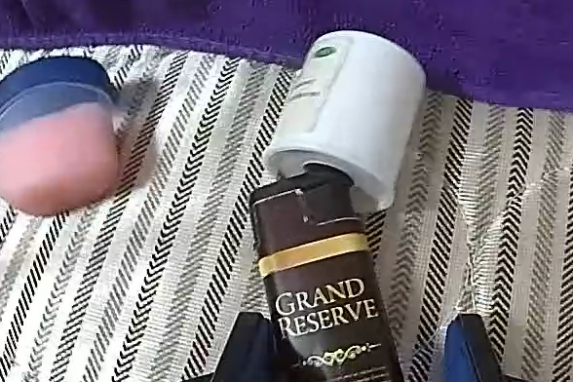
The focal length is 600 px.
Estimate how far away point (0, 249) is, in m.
0.137
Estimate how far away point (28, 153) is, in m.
0.131
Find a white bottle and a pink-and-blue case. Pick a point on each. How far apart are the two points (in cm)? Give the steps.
White bottle: pixel (351, 110), depth ≈ 12.5 cm
Pink-and-blue case: pixel (54, 139), depth ≈ 13.3 cm
Difference in the image plane ≈ 7.3 cm
Depth difference = 13.3 - 12.5 = 0.8 cm
Straight-line distance = sqrt(difference in the image plane^2 + depth difference^2) = sqrt(7.3^2 + 0.8^2) = 7.3 cm
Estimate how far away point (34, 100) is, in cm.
13.5
